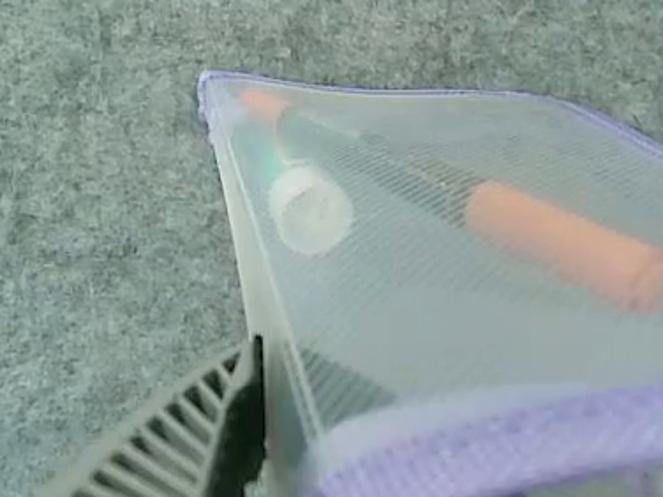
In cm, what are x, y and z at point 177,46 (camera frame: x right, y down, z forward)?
(-5.4, -7.1, 27.8)

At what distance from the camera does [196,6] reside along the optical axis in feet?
0.92

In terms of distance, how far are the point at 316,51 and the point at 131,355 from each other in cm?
12.3

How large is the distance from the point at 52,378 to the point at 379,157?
12.3 cm

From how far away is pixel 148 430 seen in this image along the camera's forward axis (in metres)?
0.10

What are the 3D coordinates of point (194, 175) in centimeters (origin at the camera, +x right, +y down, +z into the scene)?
(-4.6, -2.5, 26.9)

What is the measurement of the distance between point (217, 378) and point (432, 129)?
0.544 feet

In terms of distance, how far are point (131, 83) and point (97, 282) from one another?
70 mm

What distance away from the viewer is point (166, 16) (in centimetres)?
27.9

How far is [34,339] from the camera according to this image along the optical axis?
25.2 cm

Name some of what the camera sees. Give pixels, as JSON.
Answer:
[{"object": "orange-capped marker", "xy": [566, 251]}]

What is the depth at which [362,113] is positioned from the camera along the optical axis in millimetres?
275

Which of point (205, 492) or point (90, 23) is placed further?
point (90, 23)

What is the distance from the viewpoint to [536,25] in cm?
29.8

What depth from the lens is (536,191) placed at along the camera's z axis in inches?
9.61

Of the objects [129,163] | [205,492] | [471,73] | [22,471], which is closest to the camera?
[205,492]

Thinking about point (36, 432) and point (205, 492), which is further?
point (36, 432)

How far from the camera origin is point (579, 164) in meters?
0.27
